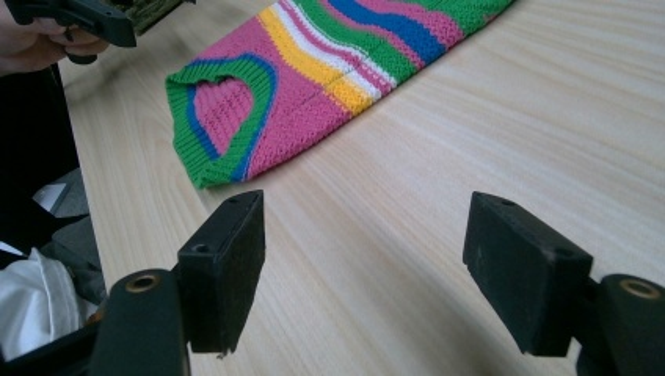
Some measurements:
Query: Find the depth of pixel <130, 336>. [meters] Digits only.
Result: 0.05
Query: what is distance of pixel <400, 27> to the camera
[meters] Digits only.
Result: 0.20
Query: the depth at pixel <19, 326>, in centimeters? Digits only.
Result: 28
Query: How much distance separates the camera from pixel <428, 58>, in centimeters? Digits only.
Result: 19
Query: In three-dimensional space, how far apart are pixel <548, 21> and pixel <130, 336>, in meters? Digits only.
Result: 0.22
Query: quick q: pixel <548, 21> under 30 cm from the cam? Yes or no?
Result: yes
